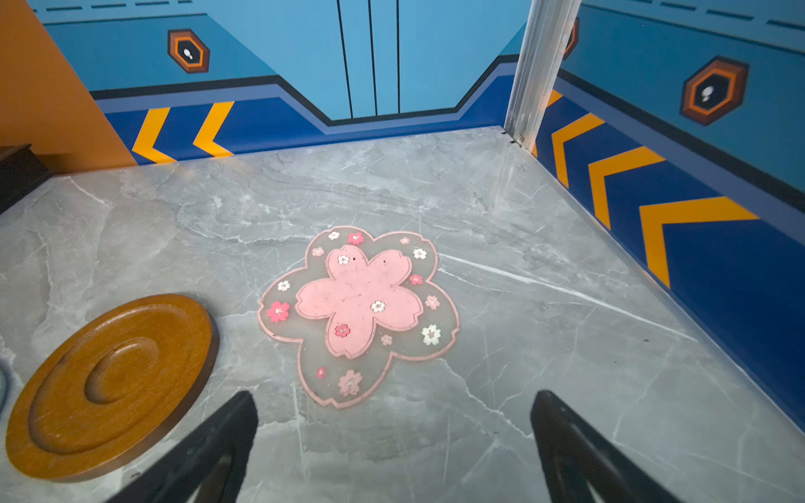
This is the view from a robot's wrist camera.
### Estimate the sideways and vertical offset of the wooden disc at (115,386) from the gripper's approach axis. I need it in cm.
To center the wooden disc at (115,386) on the tool axis, the gripper moves 18.6 cm to the left and 7.4 cm down.

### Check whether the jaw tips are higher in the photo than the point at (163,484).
Yes.

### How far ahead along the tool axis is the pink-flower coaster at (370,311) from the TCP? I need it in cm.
11.3 cm ahead.

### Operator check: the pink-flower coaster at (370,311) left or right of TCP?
From what I can see, left.

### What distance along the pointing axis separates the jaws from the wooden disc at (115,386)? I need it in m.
Approximately 0.064 m.

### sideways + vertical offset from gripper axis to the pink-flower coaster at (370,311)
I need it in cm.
Go 2.0 cm to the left and 5.4 cm down.

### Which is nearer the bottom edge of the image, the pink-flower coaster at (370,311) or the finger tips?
The finger tips are nearer the bottom of the image than the pink-flower coaster at (370,311).

